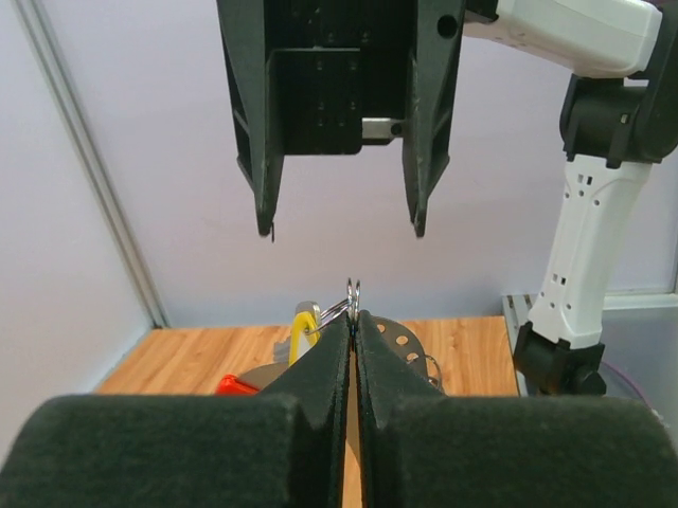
1. How much farther than the spot at pixel (488, 437) is the spot at pixel (474, 222) from the camera?
~757 millimetres
2. How far into the scene is the spot at pixel (70, 183), counting from the camera?
~838 millimetres
3. I need to know if the spot at pixel (368, 294) is closer than 400 millimetres to the camera.
nope
4. Estimate the distance from the camera to the spot at pixel (335, 176).
~804 millimetres
5. How far into the scene is the spot at pixel (453, 205), counting from the camera?
~783 millimetres
6. Estimate how far from the lens the spot at pixel (53, 200) is.
~803 millimetres
